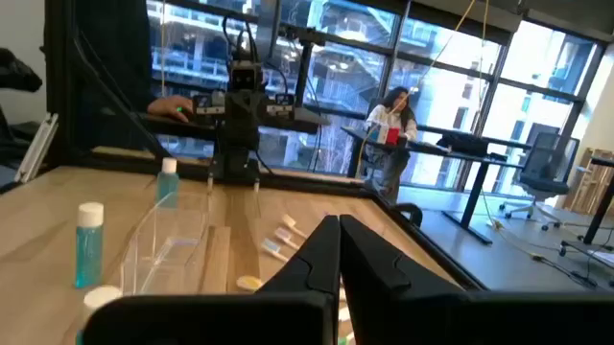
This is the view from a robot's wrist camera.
<question>Longest side of the white-capped blue bottle located at (90, 218) — how long in millimeters?</question>
<answer>95 mm</answer>
<question>Estimate how far from the lens the toothbrush located at (282, 235) is. (in millimeters)</question>
<answer>527 mm</answer>
